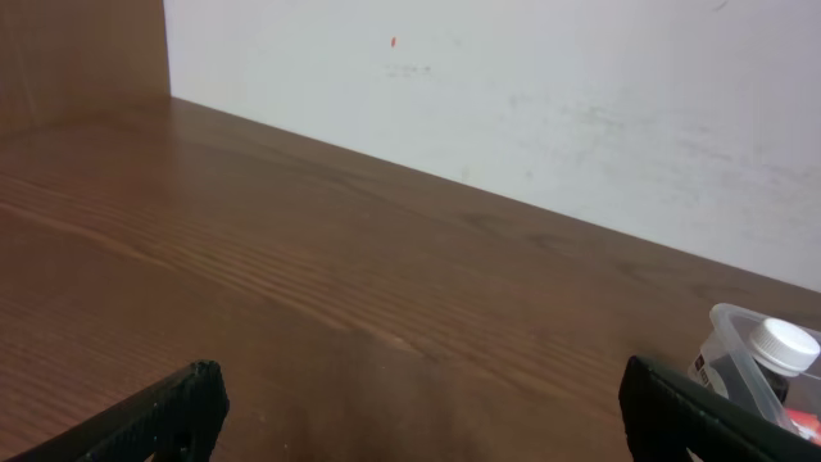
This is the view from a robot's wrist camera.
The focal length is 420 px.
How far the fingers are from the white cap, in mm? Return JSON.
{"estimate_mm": 268}
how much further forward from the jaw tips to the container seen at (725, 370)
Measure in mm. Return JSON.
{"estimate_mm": 131}
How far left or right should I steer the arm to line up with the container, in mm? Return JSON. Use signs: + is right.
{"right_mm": 203}
